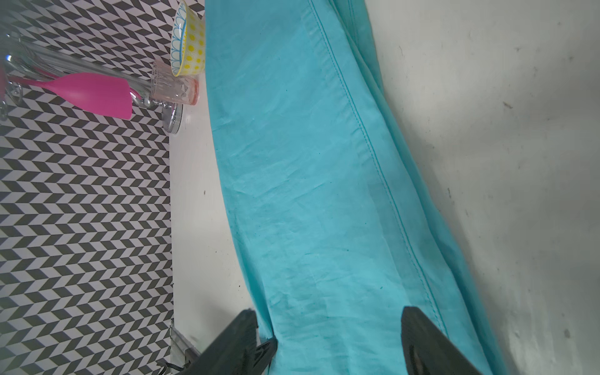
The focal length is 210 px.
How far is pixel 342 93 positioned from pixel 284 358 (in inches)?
9.08

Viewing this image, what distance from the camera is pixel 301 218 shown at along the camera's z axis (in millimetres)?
189

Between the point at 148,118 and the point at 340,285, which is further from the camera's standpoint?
the point at 148,118

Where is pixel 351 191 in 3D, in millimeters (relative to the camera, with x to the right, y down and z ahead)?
(31, -1, 157)

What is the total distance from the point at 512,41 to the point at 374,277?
0.149m

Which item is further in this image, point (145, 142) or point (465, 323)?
point (145, 142)

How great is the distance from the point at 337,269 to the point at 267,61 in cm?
20.4

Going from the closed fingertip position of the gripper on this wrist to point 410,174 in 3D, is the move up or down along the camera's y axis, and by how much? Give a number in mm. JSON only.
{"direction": "up", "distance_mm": 63}

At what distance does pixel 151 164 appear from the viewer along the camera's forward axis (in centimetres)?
65.0

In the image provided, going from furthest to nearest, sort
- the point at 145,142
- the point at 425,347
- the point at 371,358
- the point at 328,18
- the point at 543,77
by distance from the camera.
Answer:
the point at 145,142, the point at 328,18, the point at 371,358, the point at 543,77, the point at 425,347

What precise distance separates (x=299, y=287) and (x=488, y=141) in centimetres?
17.2

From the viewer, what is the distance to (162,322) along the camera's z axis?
0.641 m

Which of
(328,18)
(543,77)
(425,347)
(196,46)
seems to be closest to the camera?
(425,347)

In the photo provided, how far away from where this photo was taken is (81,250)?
53.5 centimetres

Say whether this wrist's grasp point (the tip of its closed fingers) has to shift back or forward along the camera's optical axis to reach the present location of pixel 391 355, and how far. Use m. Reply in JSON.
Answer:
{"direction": "forward", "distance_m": 0.048}

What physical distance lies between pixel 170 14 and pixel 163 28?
4.9 centimetres

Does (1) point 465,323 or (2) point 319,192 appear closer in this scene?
(1) point 465,323

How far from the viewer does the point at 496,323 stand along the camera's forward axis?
0.116 metres

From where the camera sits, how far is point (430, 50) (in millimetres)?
139

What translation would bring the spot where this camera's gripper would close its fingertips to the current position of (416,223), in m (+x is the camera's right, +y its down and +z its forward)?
(0.063, -0.033, 0.040)

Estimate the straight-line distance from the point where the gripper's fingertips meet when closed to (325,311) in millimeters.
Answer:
90

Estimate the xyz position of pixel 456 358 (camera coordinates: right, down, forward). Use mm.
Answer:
(43, 45, 61)

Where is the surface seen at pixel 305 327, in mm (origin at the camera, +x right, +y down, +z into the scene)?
(-4, 112, 188)

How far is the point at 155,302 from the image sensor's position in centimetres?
63.3

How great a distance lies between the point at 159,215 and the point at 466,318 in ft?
2.544

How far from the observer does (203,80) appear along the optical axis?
1.441ft

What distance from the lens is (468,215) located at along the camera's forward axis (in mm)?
125
